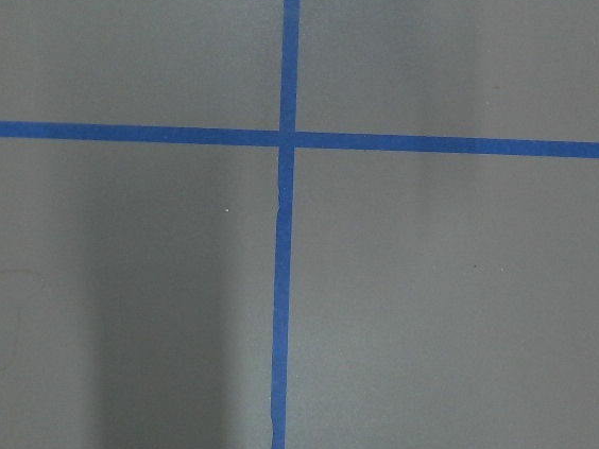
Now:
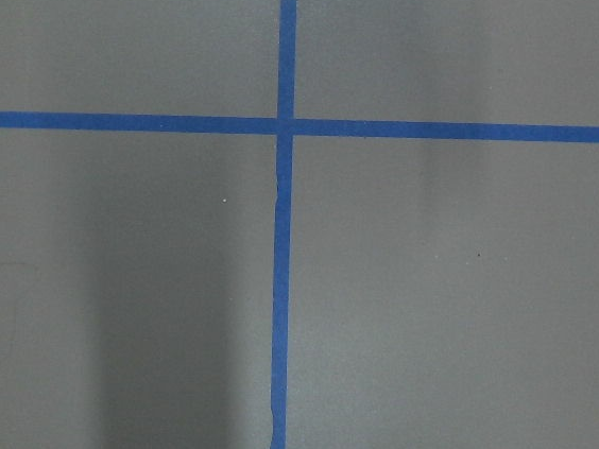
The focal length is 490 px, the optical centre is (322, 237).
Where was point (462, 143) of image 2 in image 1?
[459, 157]
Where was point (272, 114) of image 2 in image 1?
[274, 126]
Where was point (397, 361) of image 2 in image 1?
[395, 369]
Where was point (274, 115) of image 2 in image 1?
[276, 128]
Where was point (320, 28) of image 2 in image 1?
[322, 43]
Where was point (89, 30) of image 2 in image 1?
[96, 43]
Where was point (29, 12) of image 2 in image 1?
[37, 25]
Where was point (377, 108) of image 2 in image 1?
[377, 122]
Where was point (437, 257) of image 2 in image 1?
[434, 267]
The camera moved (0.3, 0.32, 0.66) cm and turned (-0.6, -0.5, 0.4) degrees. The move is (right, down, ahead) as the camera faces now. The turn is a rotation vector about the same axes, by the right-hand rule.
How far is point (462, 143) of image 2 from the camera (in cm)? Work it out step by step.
Match in image 1: (459, 157)
Lens distortion: small
Corrected for the turn = (459, 157) rotated by (0.6, 0.5, -0.4) degrees = (463, 151)
Disparity in y = 151 - 143 = 8 px, too small to triangulate
Estimated depth ≈ 30.6 cm
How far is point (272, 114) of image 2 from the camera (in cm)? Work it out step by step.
Match in image 1: (274, 126)
Lens distortion: small
Corrected for the turn = (274, 126) rotated by (0.6, 0.5, -0.4) degrees = (277, 121)
Disparity in y = 121 - 114 = 7 px, too small to triangulate
Estimated depth ≈ 30.2 cm
